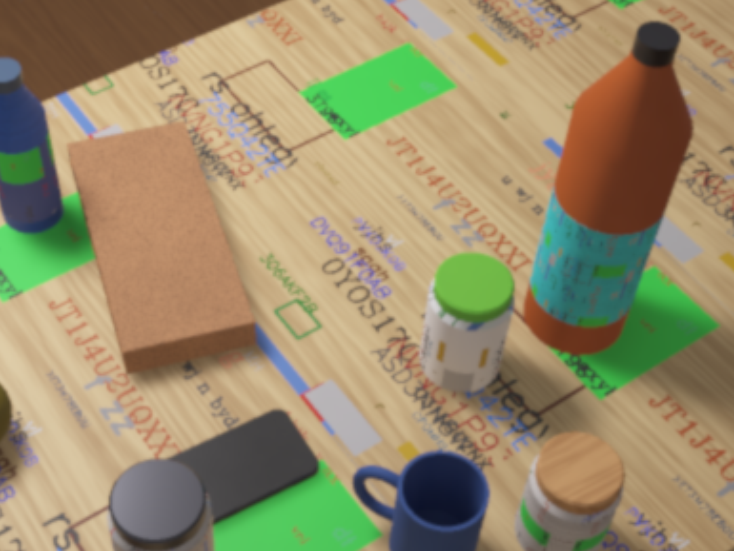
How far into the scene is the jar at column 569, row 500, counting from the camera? 884 mm
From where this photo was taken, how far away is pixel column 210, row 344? 1053 mm
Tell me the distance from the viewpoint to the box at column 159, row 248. 1095 mm
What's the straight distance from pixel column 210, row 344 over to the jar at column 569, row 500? 335 mm
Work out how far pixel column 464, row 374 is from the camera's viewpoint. 1030 mm
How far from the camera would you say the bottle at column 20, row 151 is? 1062 mm
